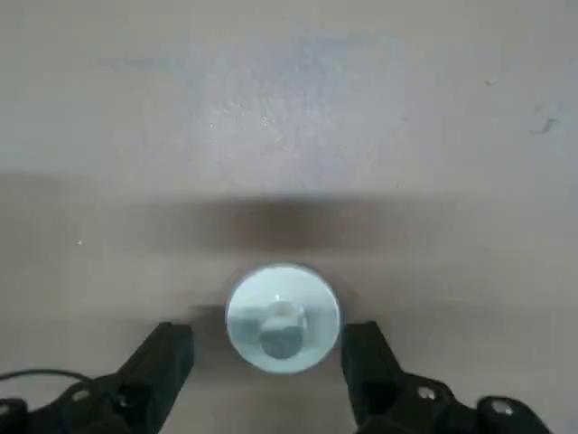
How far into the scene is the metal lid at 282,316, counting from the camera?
About 0.175 m from the camera.
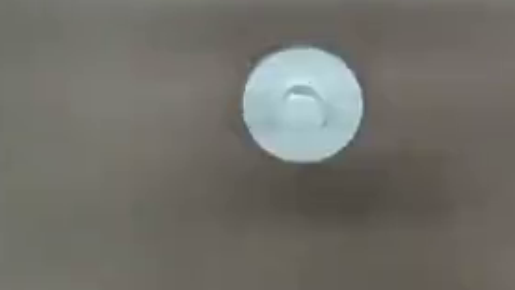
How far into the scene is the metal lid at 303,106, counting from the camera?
About 0.362 m from the camera.
